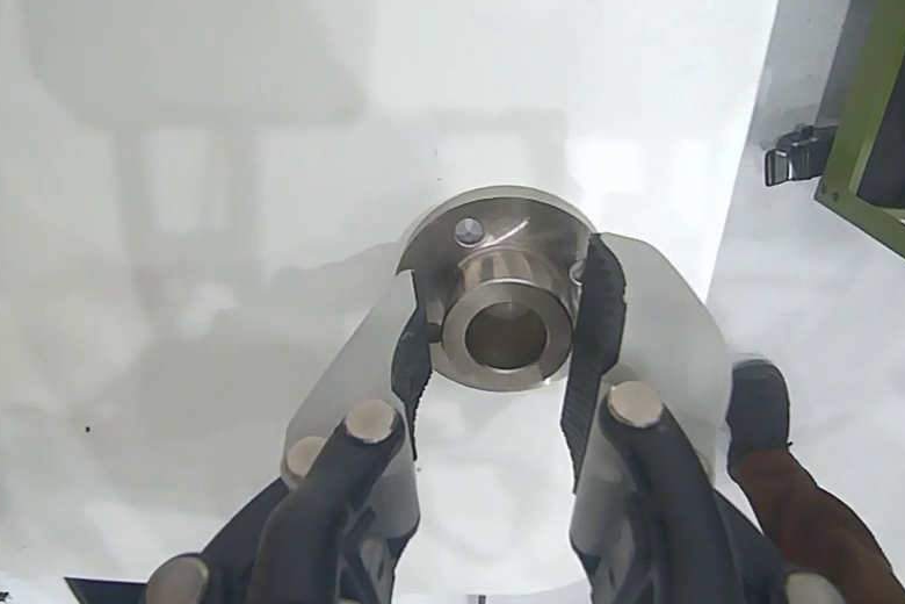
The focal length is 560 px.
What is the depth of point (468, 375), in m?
0.129
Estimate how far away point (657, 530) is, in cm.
7.0
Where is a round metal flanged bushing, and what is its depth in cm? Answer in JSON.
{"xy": [491, 257], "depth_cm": 12.7}
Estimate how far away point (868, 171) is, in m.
0.646
